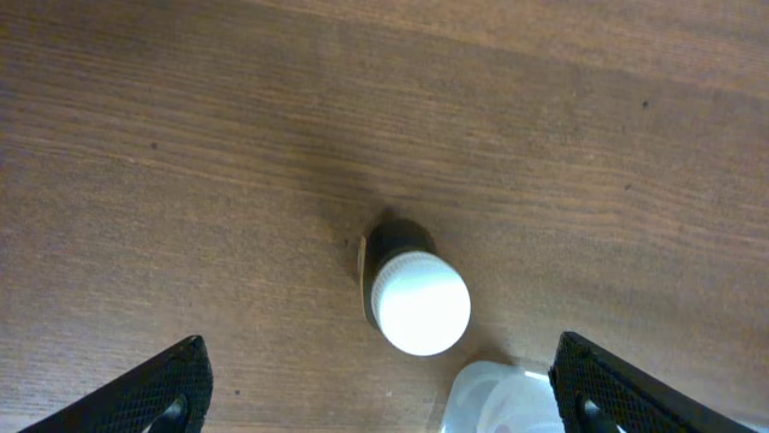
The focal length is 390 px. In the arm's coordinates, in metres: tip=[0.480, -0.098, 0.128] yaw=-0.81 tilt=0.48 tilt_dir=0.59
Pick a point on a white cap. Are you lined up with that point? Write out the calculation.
White cap: at (419, 302)
Going straight down, the gripper lands at: (375, 329)
Error right in the picture ≈ 0.013 m
Error up in the picture ≈ 0.008 m
Picture right, in the arm's axes = (cos(yaw), sin(yaw)) = (cos(-0.81), sin(-0.81)) = (0.689, -0.724)
Picture up, in the arm's axes = (-sin(yaw), cos(yaw)) = (0.724, 0.689)
Move = error right × picture right + error up × picture up = 0.013 × (0.689, -0.724) + 0.008 × (0.724, 0.689) = (0.015, -0.004) m
New position = tip + move = (0.480, -0.098) + (0.015, -0.004) = (0.495, -0.102) m
Distance to move = √(0.015² + (-0.004)²) = 0.016 m
Lined up (within 0.02 m)? 0.016 < 0.02, so yes
